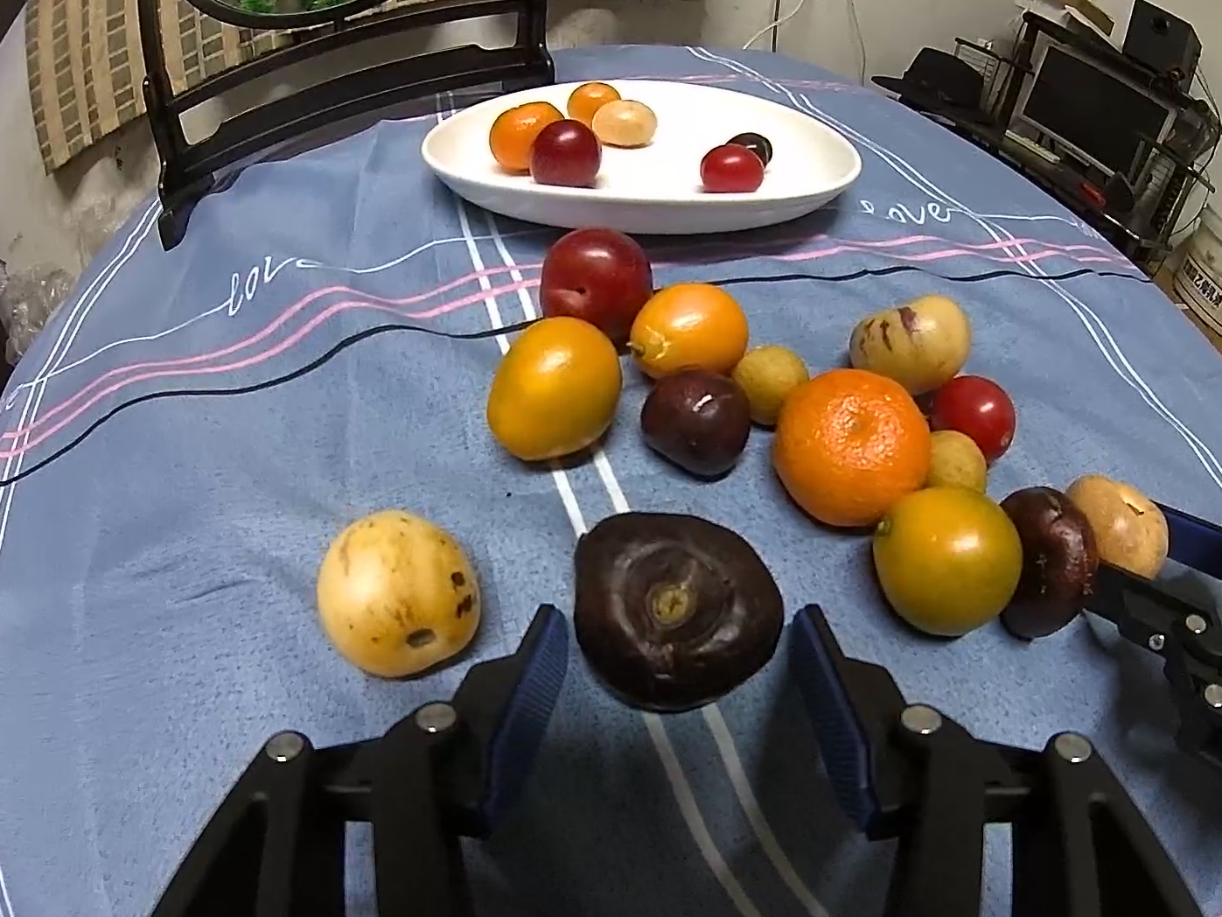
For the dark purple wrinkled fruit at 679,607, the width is 46mm.
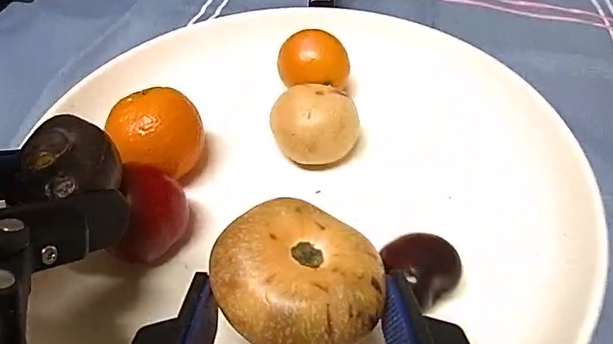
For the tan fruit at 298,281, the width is 44mm.
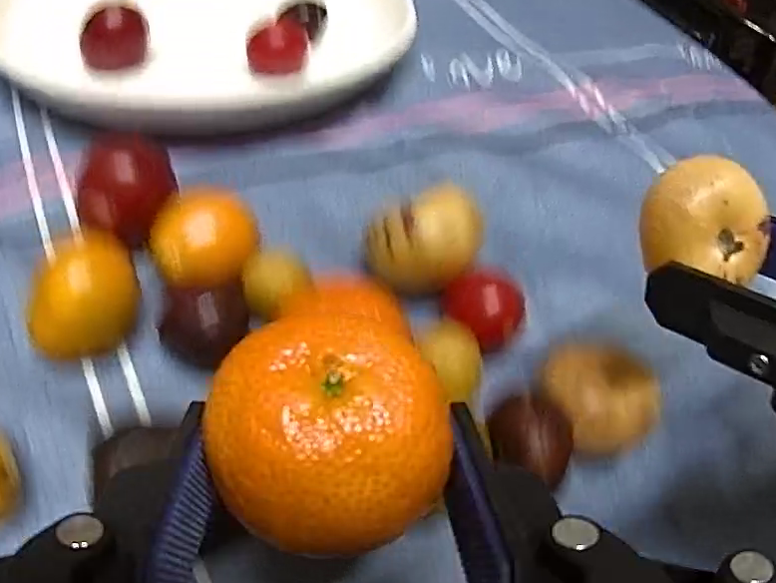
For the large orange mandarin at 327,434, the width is 43mm.
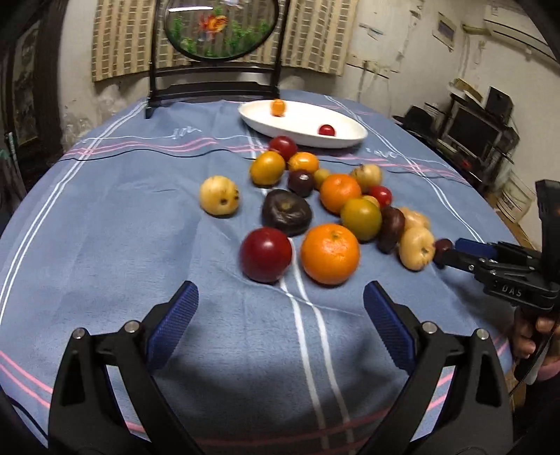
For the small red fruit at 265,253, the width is 34mm.
